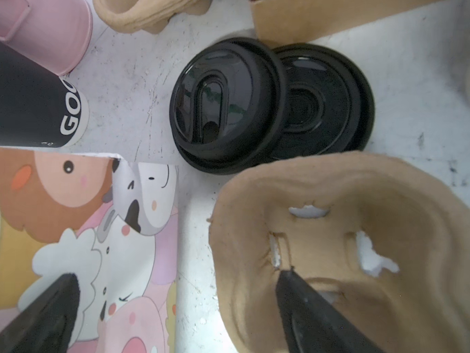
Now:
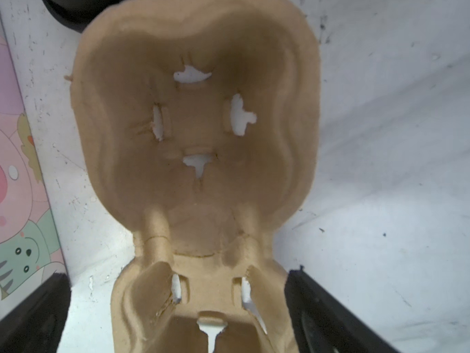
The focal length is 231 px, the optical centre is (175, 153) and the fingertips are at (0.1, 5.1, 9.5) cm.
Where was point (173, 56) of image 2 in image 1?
[297, 201]
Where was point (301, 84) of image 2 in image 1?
[460, 250]
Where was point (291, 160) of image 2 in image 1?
[466, 333]
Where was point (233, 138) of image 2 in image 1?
[362, 278]
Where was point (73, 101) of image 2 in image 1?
[211, 239]
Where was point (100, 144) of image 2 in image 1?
[233, 280]
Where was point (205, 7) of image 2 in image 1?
[338, 174]
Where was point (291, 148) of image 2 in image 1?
[462, 319]
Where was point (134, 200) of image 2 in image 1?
[262, 340]
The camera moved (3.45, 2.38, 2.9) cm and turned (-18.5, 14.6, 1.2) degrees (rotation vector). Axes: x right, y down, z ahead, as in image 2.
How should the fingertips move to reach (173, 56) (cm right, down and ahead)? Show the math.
Match in image 1: (297, 201)
Lens distortion: small, but non-square pixels can throw off triangulation
Depth by eye ≈ 10.8 cm
Right of the camera ≈ -0.1 cm
Down from the camera ≈ -4.2 cm
Offset = (right, down, depth) - fingertips = (-0.1, -4.2, 10.8) - (0.1, 5.1, 9.5) = (-0.2, -9.3, 1.3) cm
Would the fingertips close on that exact spot? no
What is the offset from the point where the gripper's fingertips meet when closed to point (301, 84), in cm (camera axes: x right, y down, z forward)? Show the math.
Match in image 1: (460, 250)
Lens distortion: small, but non-square pixels can throw off triangulation
Depth by eye ≈ 8.8 cm
Right of the camera ≈ 4.8 cm
Down from the camera ≈ -2.4 cm
Offset = (right, down, depth) - fingertips = (4.8, -2.4, 8.8) - (0.1, 5.1, 9.5) = (4.7, -7.5, -0.7) cm
Would the fingertips close on that exact spot? no
